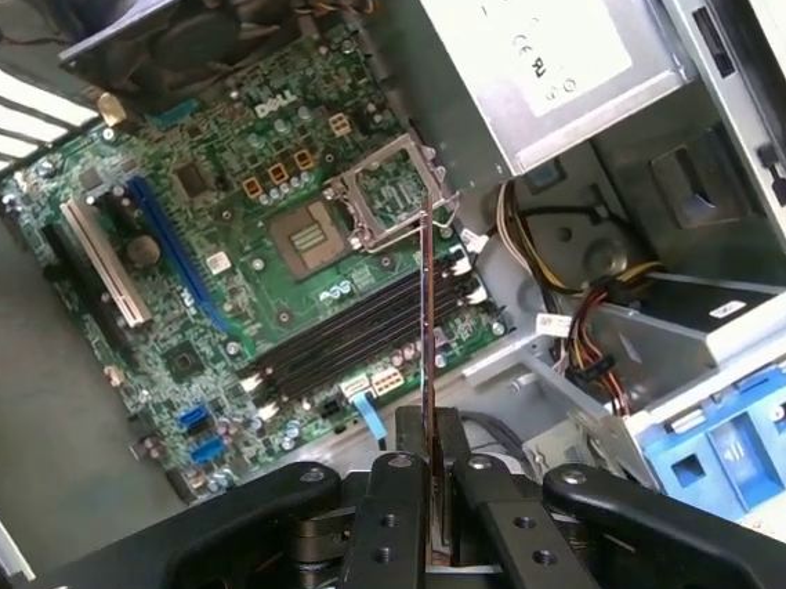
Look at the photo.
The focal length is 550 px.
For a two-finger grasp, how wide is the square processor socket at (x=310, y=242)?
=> For the square processor socket at (x=310, y=242), the width is 0.041 m.
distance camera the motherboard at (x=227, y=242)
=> The camera depth at the motherboard at (x=227, y=242) is 0.350 m.
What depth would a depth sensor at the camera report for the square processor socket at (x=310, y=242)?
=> Relative to the camera, the square processor socket at (x=310, y=242) sits at a depth of 0.351 m.
